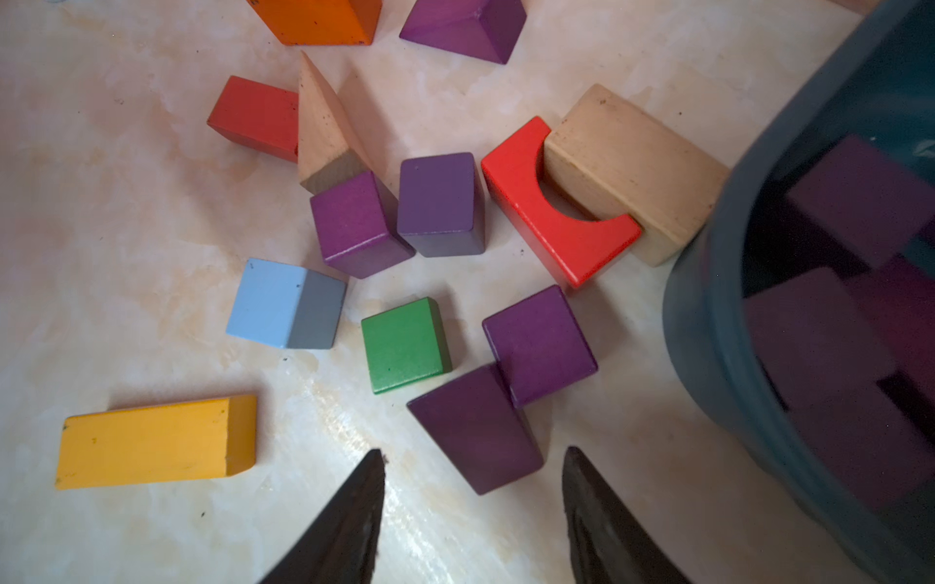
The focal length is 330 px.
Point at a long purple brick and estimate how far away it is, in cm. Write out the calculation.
Location: (465, 414)
Edge pixels: (443, 451), (521, 412)
Size in pixels = sqrt((521 - 443)**2 + (451 - 412)**2) = 87 px
Physical size ~ 2.9 cm
Depth = focal length * physical size / size in pixels = 330 * 2.9 / 87 = 11.0 cm
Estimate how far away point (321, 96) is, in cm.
14.4
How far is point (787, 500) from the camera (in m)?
0.111
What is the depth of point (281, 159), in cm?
17.9
